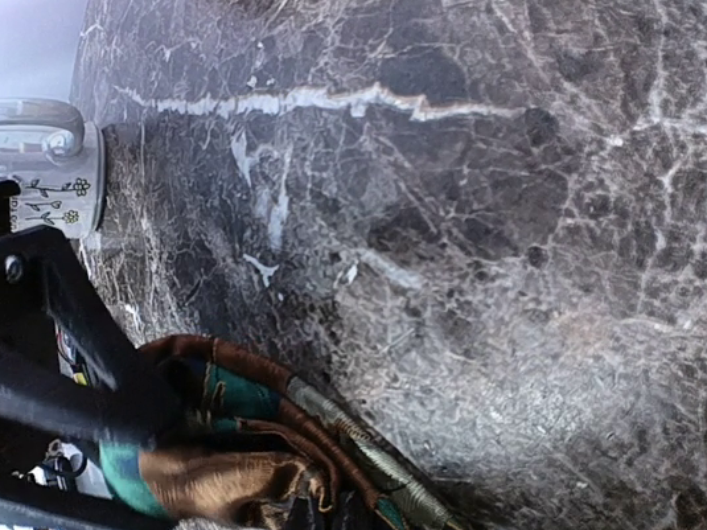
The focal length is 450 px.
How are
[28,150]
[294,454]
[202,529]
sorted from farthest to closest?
1. [28,150]
2. [202,529]
3. [294,454]

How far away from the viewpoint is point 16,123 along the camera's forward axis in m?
0.196

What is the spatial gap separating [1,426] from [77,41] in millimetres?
529

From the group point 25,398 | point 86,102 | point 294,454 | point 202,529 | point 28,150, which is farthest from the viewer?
point 86,102

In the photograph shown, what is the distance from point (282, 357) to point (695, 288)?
0.099m

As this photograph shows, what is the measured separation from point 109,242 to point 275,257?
199 millimetres

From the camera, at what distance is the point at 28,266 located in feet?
0.335

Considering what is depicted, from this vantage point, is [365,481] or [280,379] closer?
[365,481]

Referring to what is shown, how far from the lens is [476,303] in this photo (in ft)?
0.250

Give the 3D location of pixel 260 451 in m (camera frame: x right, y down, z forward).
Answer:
(-0.022, 0.045, 0.101)

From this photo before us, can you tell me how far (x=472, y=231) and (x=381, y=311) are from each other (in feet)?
0.088

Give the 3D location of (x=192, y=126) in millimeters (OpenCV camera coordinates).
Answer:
(-61, -53, 159)

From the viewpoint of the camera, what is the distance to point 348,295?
100 millimetres

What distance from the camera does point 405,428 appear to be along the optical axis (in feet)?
0.289

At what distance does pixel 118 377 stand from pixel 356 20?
0.098 meters

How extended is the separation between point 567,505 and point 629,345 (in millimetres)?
29

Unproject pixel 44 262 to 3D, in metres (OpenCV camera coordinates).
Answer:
(-0.086, -0.002, 0.106)

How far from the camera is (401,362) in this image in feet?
0.291

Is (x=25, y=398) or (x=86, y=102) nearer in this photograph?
(x=25, y=398)

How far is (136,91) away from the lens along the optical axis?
21.8 cm

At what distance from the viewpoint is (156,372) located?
9.8 centimetres

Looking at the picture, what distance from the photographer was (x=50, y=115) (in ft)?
0.686

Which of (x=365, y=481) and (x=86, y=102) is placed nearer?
(x=365, y=481)
